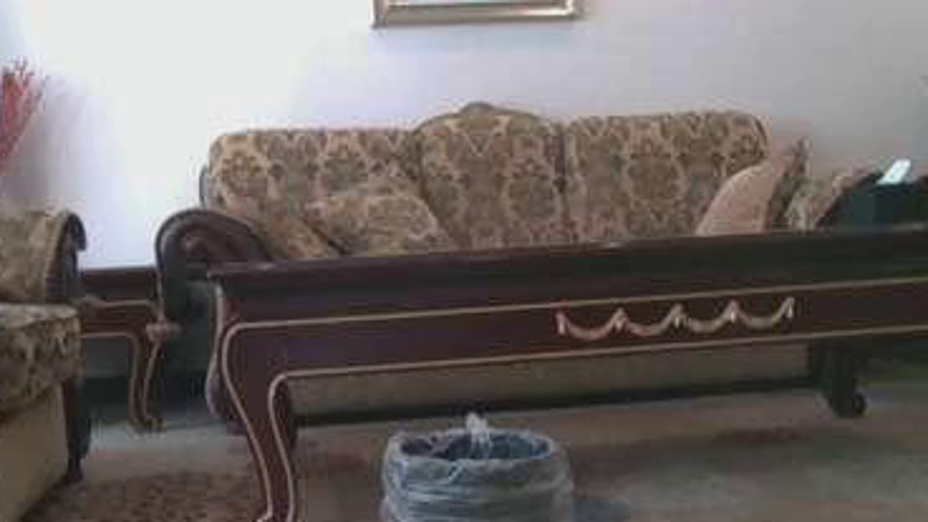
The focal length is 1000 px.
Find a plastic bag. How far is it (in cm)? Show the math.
Location: (477, 487)
Edges: (384, 482), (571, 482)
Size in the image = 571 - 384 = 187 px
Actual size ≈ 23.3 cm
Depth = focal length * actual size / size in the image = 1000 * 23.3 / 187 = 124.6 cm
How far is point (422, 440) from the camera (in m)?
1.373
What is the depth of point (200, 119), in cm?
371.7
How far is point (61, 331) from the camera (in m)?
1.984
